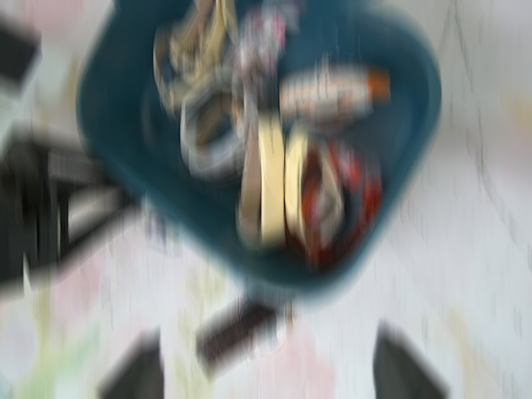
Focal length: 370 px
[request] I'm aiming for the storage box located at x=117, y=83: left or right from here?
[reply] left
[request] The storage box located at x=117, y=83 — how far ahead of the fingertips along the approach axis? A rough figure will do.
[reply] approx. 24 cm
